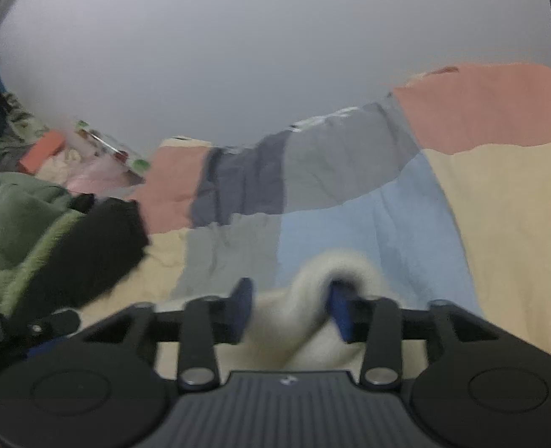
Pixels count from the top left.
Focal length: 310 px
**In this photo, does the point at <74, 156> lie less than 3 ft from the point the shot was taken from? Reply YES or NO.**
NO.

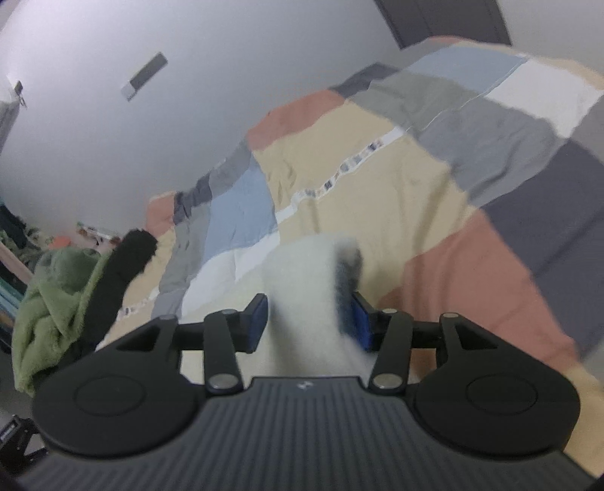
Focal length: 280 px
**In this photo, does the point at <518, 154> lie less than 2 ft from the point the shot was taken from? Reply YES or NO.**
YES.

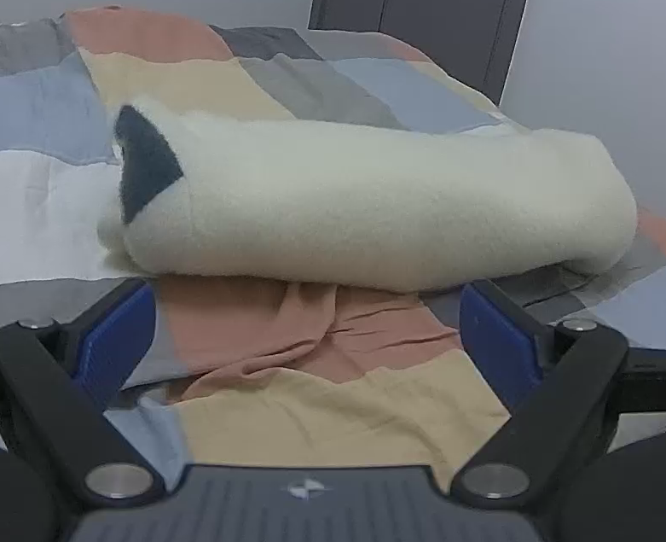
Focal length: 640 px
**In this photo, does the point at <605, 17> lie less than 8 ft from the point the shot was taken from? Reply YES or NO.**
YES.

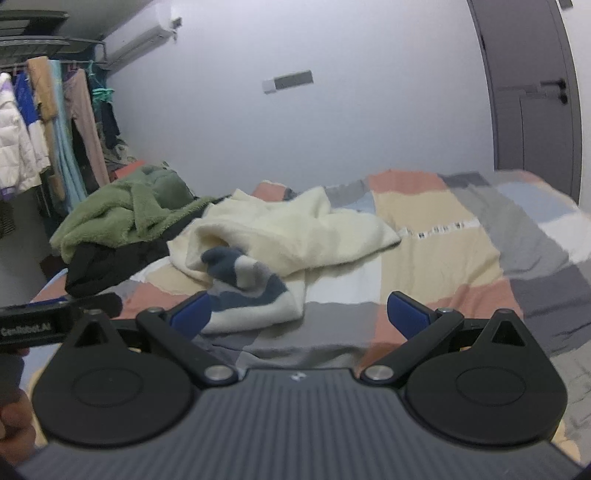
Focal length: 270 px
**In this photo, does the point at <265, 344> lie less than 0.5 ft from the point the shot was taken from? Reply YES or NO.**
NO.

